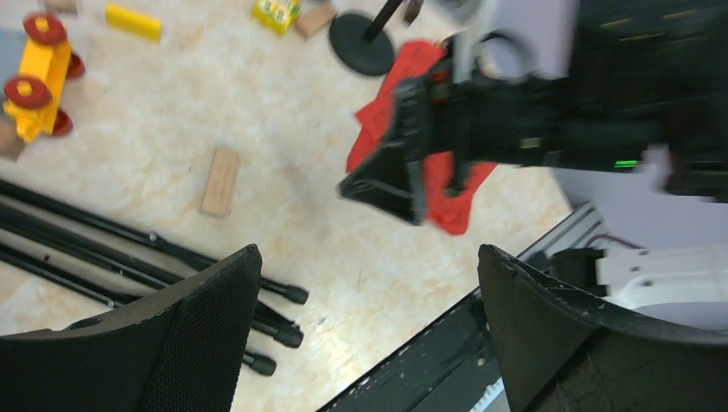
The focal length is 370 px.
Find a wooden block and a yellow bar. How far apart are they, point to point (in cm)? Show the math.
Wooden block: pixel (223, 172), depth: about 40.1 cm
Yellow bar: pixel (124, 19), depth: about 38.9 cm
Offset across the image: about 19.1 cm
Depth offset = 40.1 - 38.9 = 1.2 cm
Distance = sqrt(offset across the image^2 + depth offset^2) = sqrt(19.1^2 + 1.2^2) = 19.1 cm
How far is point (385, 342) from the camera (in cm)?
44.9
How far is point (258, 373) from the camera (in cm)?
36.4
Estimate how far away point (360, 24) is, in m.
0.559
